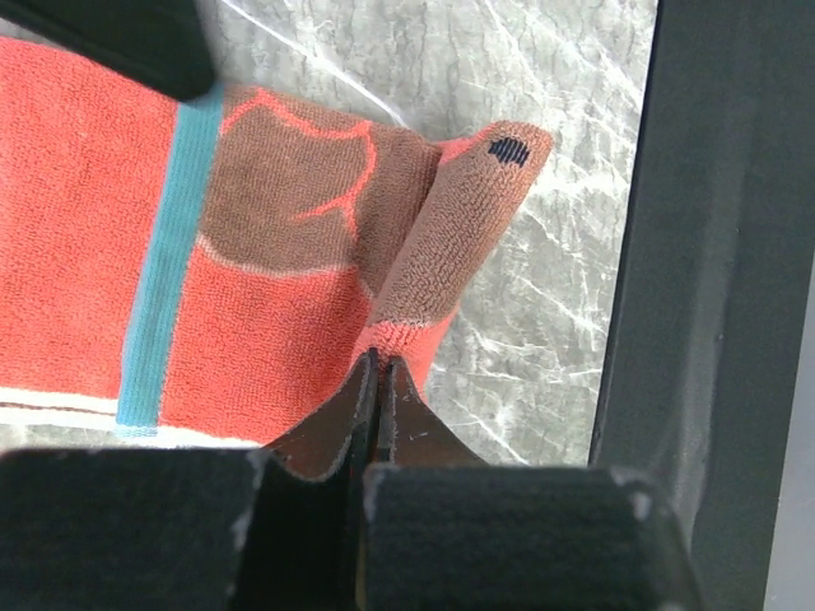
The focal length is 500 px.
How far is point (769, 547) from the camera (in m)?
0.27
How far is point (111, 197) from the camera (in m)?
0.18
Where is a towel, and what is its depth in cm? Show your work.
Position in the image: (282, 293)
Endpoints: (218, 436), (275, 93)
Size in the image = sqrt((275 - 218)^2 + (436 - 93)^2) = 348 px
Physical size ≈ 12.8 cm
Distance = focal length * physical size / size in the image = 500 * 12.8 / 348 = 18.4 cm
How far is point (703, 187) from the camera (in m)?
0.25
